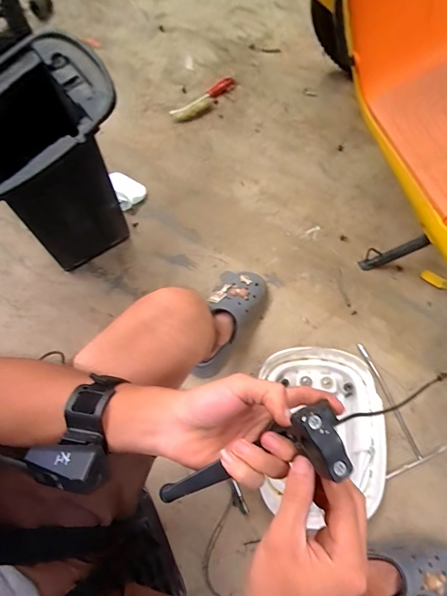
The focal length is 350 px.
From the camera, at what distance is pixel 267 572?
21.5cm

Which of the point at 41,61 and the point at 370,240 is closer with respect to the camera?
the point at 41,61

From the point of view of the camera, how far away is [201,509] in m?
0.65

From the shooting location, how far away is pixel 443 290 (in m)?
0.84

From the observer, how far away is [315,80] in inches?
44.53

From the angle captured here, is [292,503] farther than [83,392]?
No

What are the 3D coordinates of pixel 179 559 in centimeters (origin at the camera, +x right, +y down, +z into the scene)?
(-8.4, 51.3, 61.3)

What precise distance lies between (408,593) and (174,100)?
4.207 ft

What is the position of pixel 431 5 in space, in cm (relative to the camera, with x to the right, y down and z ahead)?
(39.0, -53.1, 71.1)

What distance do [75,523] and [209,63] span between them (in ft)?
3.88

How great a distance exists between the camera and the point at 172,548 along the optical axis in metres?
0.62

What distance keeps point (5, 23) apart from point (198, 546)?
133.1cm

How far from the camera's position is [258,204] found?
95.3cm

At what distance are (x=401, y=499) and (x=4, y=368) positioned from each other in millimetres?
732

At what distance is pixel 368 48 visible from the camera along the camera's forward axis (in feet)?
2.49

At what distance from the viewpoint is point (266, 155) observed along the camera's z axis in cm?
102.0

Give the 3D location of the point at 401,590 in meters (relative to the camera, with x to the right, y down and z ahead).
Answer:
(0.302, 0.494, 0.503)

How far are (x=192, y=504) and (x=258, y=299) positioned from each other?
18.24 inches

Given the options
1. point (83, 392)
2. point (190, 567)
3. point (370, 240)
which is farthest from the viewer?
point (370, 240)

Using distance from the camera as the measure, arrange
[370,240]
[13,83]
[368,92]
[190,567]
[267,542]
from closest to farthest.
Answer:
[267,542]
[190,567]
[13,83]
[368,92]
[370,240]

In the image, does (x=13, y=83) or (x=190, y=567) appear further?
(x=13, y=83)

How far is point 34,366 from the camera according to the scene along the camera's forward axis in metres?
0.33

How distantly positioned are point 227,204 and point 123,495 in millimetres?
740
